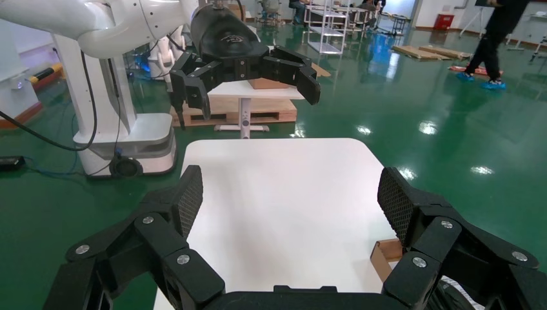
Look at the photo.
How far off is the spot at <210, 258> from the spot at <347, 99>?
a. 1.5 feet
b. 5.2 feet
c. 9.8 feet
d. 2.8 feet
-> c.
Checking: how far is the spot at <14, 172> from my camera right now?
a. 13.4 feet
b. 6.4 feet
-> b.
the spot at <313, 148> further from lens than the spot at <210, 258>
a. No
b. Yes
-> b.
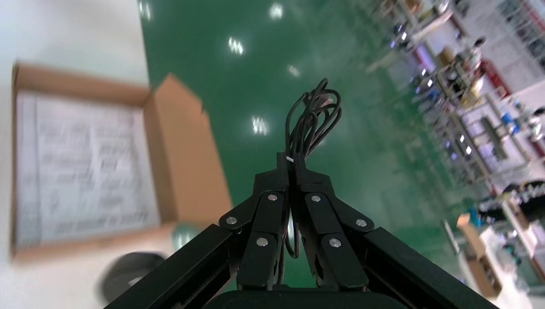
How far off is the spot at <69, 236> from the spot at <55, 264>?
a. 0.1 feet
b. 0.2 feet
-> a.
Checking: how far is the spot at <13, 162> from my camera right now?
a. 0.6 feet
b. 1.2 feet
c. 0.8 feet
-> b.
the spot at <171, 87> further from lens than the spot at <55, 264>
a. No
b. Yes
-> b.
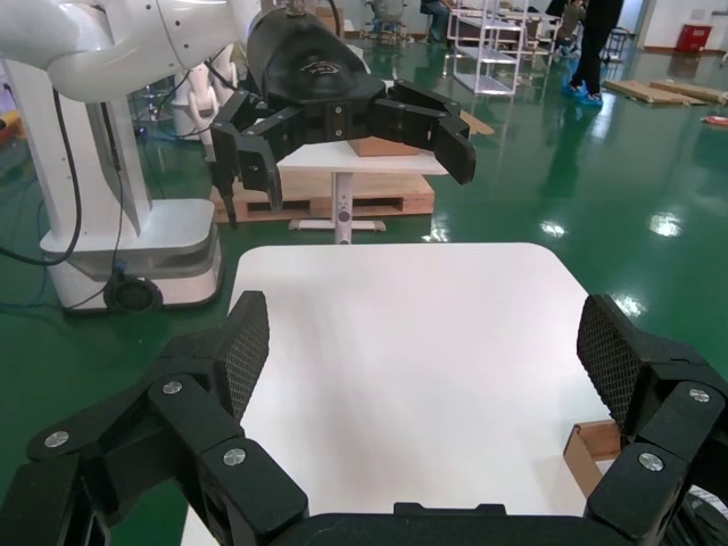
How far off is the spot at <466, 266> from the spot at <88, 323>?
a. 1.8 feet
b. 1.0 feet
c. 3.1 feet
d. 5.3 feet
-> d.
Checking: how far is the spot at <7, 436> from my camera right now?
a. 10.5 feet
b. 2.3 feet
c. 1.1 feet
d. 4.9 feet
-> d.
the spot at <466, 266> further from lens than the spot at <526, 361>
a. Yes
b. No
-> a.
